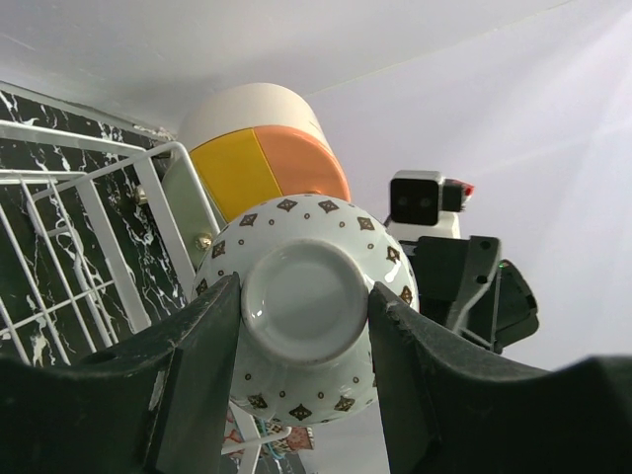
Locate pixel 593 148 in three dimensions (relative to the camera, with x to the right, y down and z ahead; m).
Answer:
(0.523, -0.167, 0.702)

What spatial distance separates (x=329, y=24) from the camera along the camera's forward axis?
1.706 ft

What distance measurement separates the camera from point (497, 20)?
68.5 centimetres

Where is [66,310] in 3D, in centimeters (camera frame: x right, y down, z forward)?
(-19.8, 5.8, 31.3)

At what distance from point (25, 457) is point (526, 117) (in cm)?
84.4

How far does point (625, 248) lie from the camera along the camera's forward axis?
2.315 feet

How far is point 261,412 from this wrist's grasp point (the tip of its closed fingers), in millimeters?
56

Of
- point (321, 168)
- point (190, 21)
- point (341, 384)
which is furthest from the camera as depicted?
point (321, 168)

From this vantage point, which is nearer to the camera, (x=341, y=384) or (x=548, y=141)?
(x=341, y=384)

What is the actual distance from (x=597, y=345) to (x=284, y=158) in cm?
70.6

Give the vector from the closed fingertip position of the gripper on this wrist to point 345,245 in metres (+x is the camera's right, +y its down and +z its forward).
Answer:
(0.017, -0.017, 0.011)

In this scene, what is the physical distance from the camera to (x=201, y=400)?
0.317 feet

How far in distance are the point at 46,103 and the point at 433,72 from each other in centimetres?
63.9

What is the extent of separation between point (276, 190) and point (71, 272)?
23.4 cm

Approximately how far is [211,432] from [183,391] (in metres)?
0.032

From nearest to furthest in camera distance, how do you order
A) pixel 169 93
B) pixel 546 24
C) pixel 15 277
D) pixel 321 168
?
pixel 15 277, pixel 321 168, pixel 169 93, pixel 546 24

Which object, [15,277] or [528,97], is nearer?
[15,277]

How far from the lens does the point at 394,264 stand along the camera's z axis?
16.8 cm

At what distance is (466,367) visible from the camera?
2.68 inches

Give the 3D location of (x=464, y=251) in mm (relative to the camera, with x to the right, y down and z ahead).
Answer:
(117, 9, 289)

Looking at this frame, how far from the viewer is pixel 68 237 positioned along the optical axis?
34.5cm

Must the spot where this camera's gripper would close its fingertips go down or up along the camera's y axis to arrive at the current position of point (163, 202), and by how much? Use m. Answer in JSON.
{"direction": "up", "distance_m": 0.048}

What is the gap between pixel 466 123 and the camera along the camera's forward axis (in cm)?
73.4

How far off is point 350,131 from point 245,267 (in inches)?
25.67

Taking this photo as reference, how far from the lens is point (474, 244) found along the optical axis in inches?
10.89

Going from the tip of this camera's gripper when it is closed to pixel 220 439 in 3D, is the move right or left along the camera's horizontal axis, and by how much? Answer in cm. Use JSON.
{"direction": "left", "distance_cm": 2.5}

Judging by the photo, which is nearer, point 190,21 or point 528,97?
point 190,21
